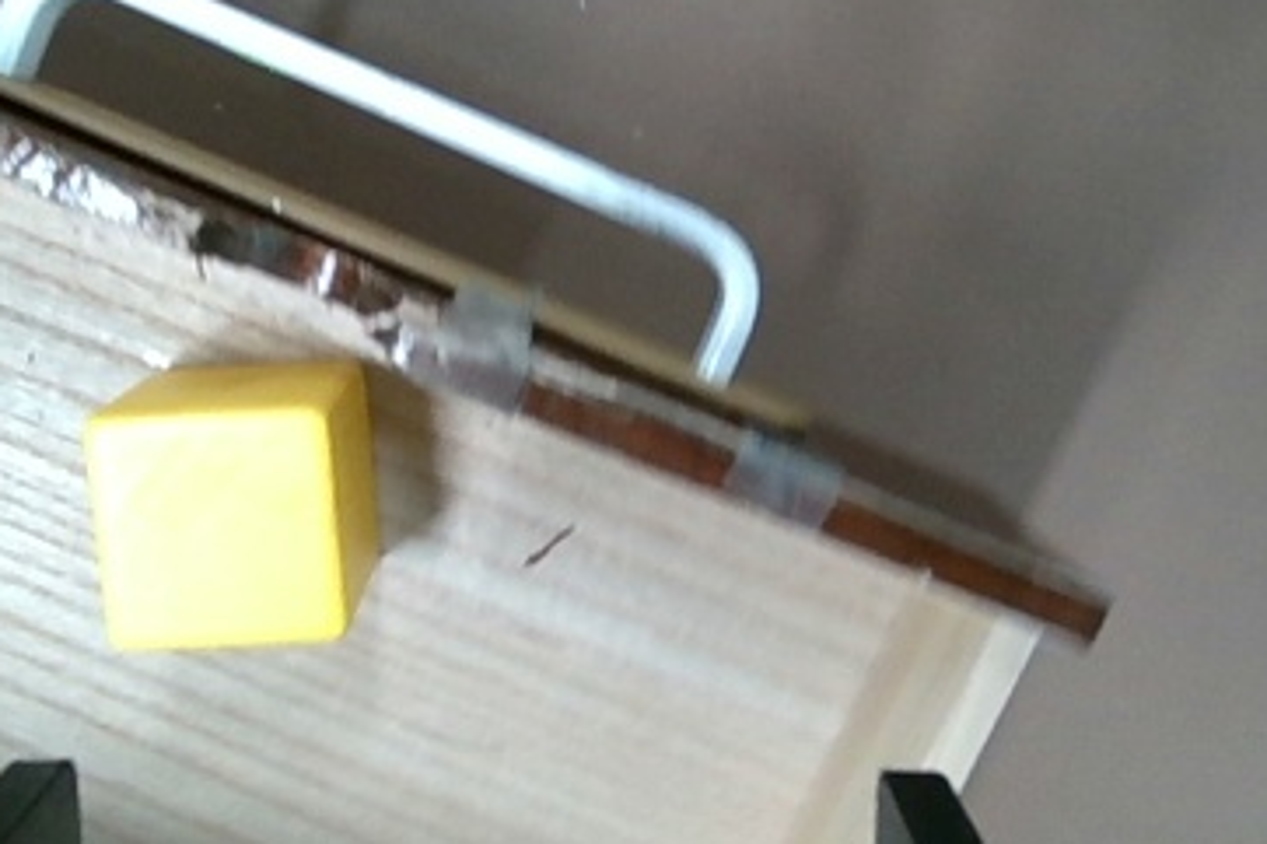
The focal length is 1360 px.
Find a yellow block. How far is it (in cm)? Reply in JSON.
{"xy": [232, 478], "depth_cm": 26.9}
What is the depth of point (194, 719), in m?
0.33
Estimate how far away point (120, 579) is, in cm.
27.3
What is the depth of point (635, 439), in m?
0.25
